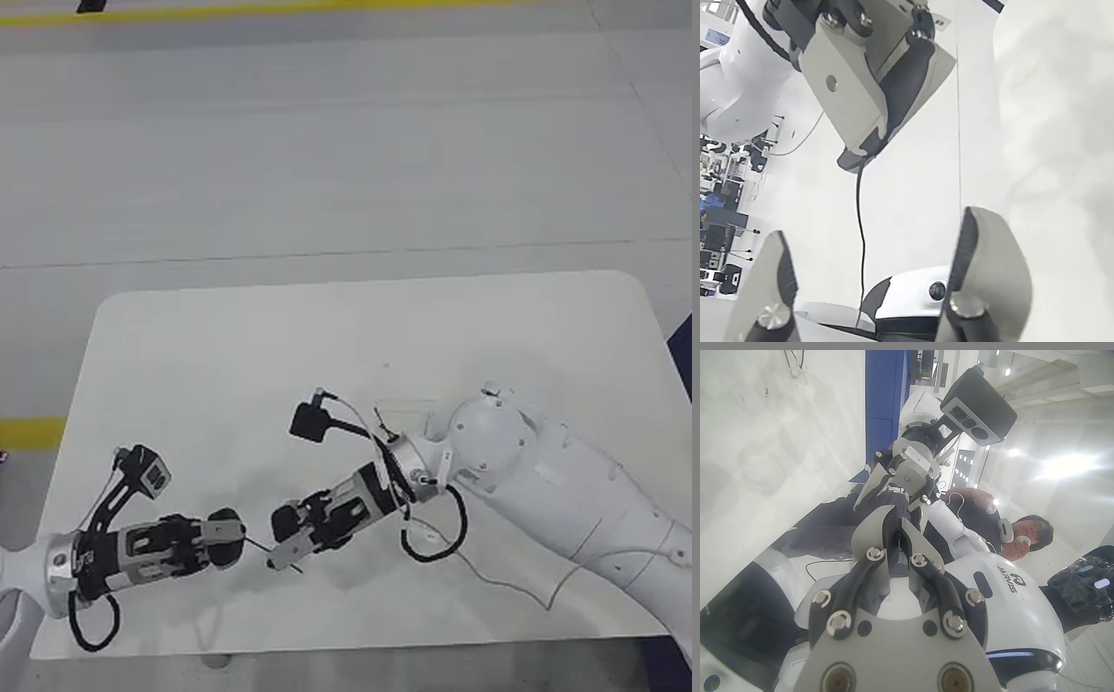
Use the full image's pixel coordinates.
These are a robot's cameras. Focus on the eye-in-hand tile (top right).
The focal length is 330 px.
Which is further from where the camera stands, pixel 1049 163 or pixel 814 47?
pixel 1049 163

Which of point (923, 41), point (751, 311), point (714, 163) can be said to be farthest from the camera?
point (714, 163)

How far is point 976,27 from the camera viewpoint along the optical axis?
160.5 centimetres

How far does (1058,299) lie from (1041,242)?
0.05 meters

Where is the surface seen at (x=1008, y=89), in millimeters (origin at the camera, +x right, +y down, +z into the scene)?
(107, -83, 386)

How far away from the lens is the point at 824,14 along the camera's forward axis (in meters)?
0.13

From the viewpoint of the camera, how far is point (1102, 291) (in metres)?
0.23

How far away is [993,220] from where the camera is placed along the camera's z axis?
0.335 ft

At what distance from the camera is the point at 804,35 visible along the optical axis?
139 mm

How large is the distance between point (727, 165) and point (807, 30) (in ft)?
15.28

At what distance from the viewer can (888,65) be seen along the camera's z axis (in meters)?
0.18

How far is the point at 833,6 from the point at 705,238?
14.910 ft

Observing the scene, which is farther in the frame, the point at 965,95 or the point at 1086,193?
the point at 965,95

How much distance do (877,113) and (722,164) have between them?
4.72 metres

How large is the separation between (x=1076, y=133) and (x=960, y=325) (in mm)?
263

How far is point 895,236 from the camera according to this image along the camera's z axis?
160.2cm

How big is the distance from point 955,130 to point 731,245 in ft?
12.27

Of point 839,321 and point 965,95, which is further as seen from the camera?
point 965,95

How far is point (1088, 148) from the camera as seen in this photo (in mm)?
286

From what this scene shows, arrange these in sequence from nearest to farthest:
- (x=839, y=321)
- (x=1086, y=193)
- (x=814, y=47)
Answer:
(x=814, y=47)
(x=1086, y=193)
(x=839, y=321)

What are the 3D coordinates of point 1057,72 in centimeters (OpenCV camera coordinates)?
(13.7, -8.6, 34.0)

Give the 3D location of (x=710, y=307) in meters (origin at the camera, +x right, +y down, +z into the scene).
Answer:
(-0.216, 0.150, 0.324)

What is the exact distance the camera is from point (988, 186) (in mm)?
1238
